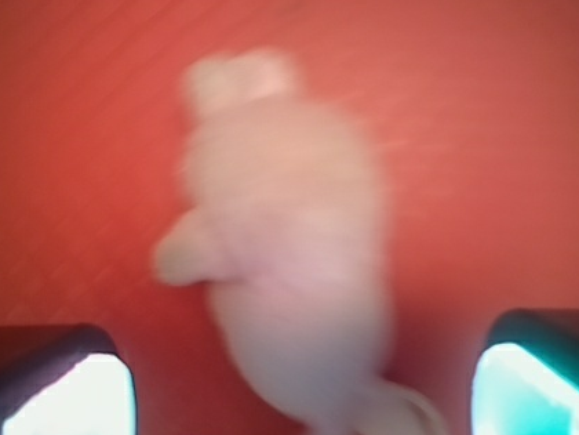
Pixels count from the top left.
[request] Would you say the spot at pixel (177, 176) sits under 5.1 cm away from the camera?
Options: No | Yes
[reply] No
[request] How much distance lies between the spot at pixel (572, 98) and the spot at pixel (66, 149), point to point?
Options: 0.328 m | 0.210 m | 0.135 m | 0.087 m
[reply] 0.135 m
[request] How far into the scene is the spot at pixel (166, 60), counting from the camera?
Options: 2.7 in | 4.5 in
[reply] 4.5 in
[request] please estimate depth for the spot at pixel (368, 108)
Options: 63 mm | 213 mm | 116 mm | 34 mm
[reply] 116 mm
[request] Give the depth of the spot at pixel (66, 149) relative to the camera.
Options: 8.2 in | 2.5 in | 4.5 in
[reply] 4.5 in
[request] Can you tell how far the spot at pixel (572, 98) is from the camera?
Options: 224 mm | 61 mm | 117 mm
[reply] 117 mm
